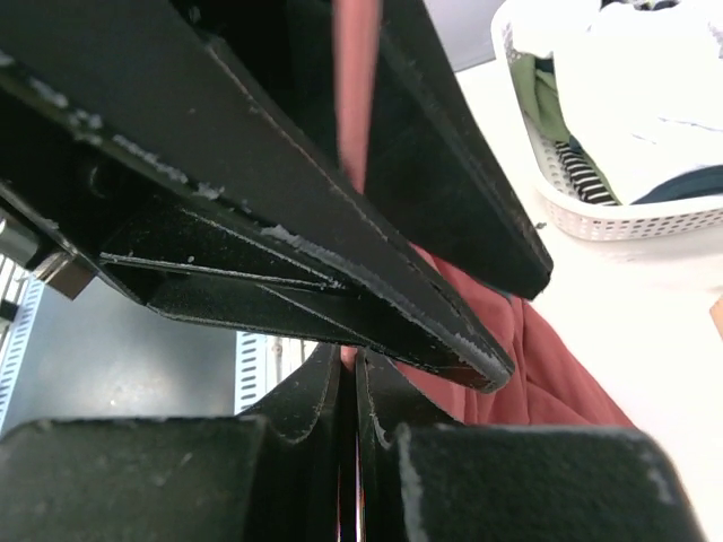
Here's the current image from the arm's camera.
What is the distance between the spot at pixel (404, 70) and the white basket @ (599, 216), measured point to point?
0.357 m

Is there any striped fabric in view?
Yes, some black and white striped fabric is visible.

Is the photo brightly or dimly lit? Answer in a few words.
It's brightly lit.

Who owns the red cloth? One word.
Unknown

